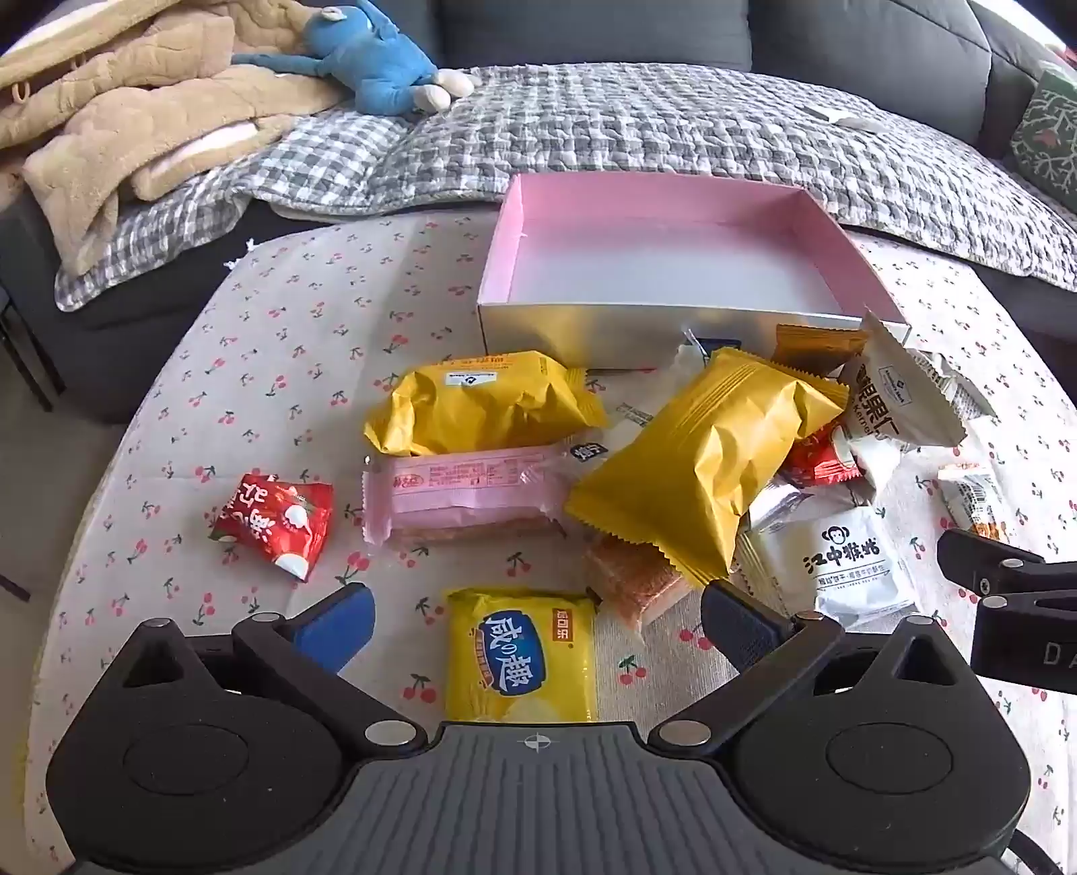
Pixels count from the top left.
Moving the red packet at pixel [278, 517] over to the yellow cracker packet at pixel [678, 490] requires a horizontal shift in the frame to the right.
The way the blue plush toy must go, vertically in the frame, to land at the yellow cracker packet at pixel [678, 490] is down.
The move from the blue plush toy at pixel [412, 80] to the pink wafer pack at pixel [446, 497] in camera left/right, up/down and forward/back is 14.4 cm to the right, 57.3 cm down and 34.5 cm back.
